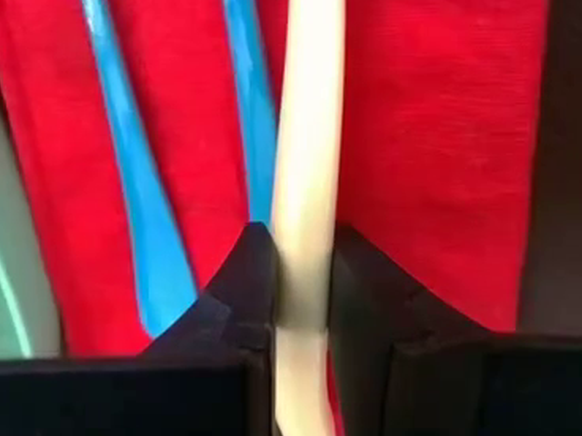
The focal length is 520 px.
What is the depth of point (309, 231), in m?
0.094
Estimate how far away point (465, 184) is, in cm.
9.8
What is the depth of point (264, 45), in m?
0.101
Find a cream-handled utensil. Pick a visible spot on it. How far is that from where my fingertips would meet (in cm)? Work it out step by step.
Where the fingertips would meet: at (295, 245), depth ≈ 10.9 cm
Cream-handled utensil: at (307, 109), depth ≈ 9.1 cm
Forward = object depth − fingertip depth = 9.1 − 10.9 = -1.8 cm
Right of the fingertips ≈ 0.0 cm
Down from the fingertips ≈ -2.7 cm
Straight-line distance = √(forward² + right² + down²) = √((-1.8)² + 0.0² + (-2.7)²) = 3.2 cm
